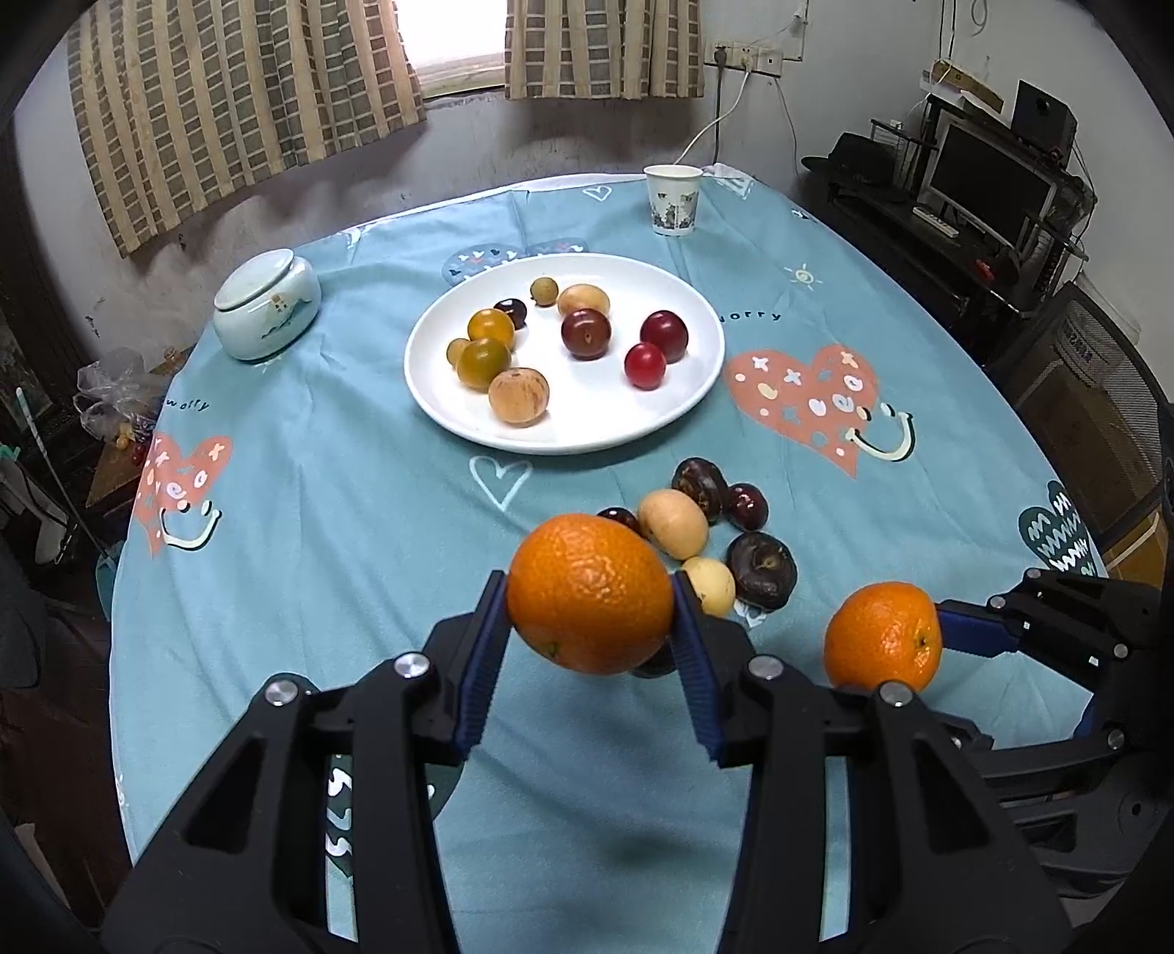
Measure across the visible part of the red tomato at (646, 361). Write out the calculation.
Actual size ≈ 3.3 cm
Edges: (636, 386), (653, 345)
Apparent size = √((653 - 636)² + (386 - 345)²) = 44 px
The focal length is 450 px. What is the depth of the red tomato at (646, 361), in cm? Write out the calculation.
Depth = focal length · actual size / apparent size = 450 · 3.3 / 44 = 33.8 cm
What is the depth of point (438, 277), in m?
0.45
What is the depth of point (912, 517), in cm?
27.2
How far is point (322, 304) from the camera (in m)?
0.45
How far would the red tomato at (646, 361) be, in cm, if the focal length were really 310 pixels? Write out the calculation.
Depth = focal length · actual size / apparent size = 310 · 3.3 / 44 = 23.2 cm
